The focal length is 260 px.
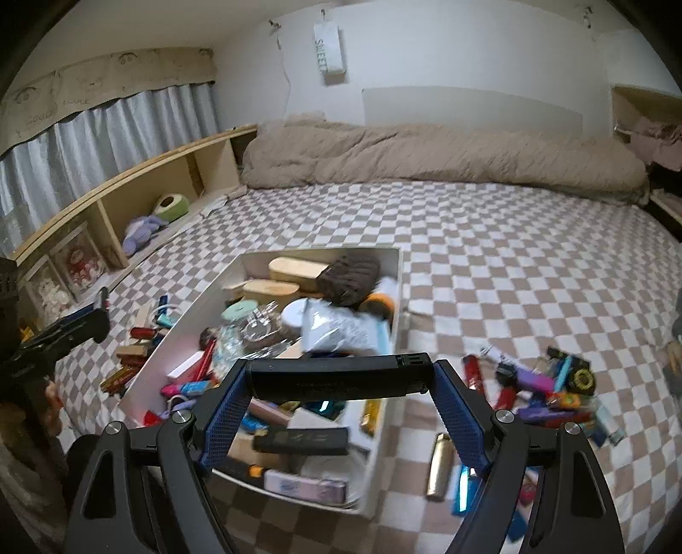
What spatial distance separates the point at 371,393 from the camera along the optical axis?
0.355 feet

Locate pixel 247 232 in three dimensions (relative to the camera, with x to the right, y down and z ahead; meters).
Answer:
(-0.291, -0.187, 0.749)

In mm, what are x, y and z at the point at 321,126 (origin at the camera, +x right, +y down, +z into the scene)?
(-99, -759, 1021)

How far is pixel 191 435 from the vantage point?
0.062m

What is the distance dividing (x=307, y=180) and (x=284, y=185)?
0.342 feet

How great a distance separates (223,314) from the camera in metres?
0.325

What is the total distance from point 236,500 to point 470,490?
0.798ft

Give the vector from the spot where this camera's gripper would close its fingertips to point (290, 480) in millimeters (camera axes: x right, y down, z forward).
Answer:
(-40, 100, 25)

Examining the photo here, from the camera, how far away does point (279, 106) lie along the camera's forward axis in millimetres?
1127

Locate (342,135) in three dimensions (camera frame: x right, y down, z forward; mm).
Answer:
(-2, -675, 984)

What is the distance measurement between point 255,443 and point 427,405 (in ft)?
0.632

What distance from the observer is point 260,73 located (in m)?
1.007

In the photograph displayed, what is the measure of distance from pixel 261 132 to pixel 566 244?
1.379m

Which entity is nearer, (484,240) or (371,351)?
(371,351)

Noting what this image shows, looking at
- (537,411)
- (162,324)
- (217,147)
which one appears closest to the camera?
(537,411)

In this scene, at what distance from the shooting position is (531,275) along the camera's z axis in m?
0.416

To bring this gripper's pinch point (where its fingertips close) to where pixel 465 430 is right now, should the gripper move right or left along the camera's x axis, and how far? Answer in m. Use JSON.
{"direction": "right", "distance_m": 0.039}

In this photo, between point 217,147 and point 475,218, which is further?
point 217,147

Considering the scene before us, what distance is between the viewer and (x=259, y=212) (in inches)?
33.84

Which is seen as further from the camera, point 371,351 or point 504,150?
point 504,150

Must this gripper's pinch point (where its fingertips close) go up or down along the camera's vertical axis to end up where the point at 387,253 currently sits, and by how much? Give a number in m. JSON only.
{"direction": "up", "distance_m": 0.091}

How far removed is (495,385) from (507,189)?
0.805m

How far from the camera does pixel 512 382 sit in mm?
255

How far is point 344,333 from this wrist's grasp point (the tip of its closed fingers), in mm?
136

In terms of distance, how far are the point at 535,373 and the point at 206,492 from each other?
36.1 cm

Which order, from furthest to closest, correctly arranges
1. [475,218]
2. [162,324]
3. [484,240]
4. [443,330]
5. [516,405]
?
[475,218]
[484,240]
[162,324]
[443,330]
[516,405]

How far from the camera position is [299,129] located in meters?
0.991
